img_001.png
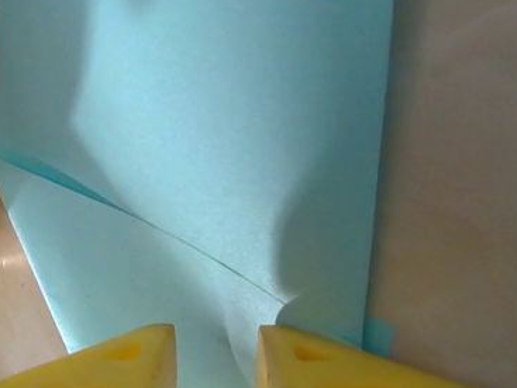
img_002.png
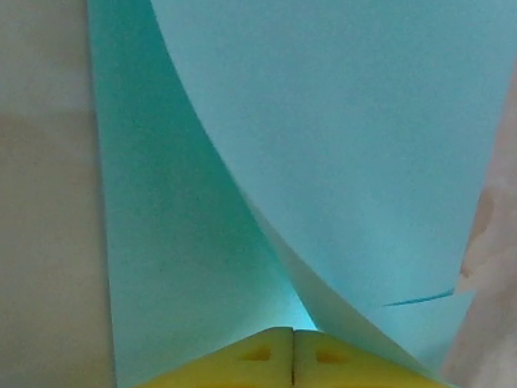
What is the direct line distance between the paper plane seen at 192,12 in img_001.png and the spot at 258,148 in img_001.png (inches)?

around 1.0 inches

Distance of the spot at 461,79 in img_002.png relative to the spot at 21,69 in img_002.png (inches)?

around 3.7 inches

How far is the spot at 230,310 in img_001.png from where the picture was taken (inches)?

around 4.0 inches

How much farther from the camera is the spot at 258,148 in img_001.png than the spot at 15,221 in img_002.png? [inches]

0.9 inches

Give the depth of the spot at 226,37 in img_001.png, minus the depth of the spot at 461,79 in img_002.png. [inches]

-1.0 inches

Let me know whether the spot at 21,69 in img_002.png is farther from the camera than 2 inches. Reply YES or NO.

YES

